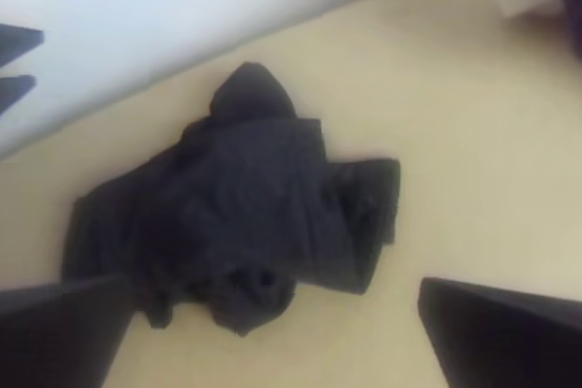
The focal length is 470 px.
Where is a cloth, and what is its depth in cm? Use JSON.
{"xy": [240, 219], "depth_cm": 37.5}
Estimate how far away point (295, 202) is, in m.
0.38
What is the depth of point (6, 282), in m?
0.56
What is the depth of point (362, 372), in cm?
30.8
